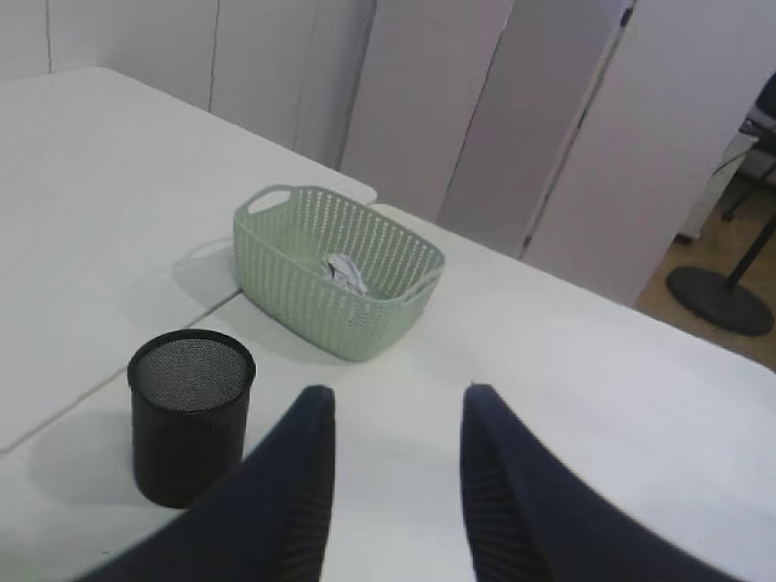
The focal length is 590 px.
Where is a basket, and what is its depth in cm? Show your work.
Location: (329, 291)
Edge pixels: (234, 213), (416, 319)
Span in pixels = √((416 - 234)² + (319 - 213)²) = 211 px
Actual span ≈ 21.6 cm
Depth = focal length · actual span / span in pixels = 590 · 21.6 / 211 = 60.4 cm
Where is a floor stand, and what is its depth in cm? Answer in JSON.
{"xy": [722, 296], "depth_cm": 227.9}
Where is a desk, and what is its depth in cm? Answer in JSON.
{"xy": [582, 400], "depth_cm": 63.5}
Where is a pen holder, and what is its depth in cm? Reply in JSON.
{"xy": [190, 418], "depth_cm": 38.5}
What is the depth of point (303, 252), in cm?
71.3
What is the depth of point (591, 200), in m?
1.731
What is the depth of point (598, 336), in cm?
74.1
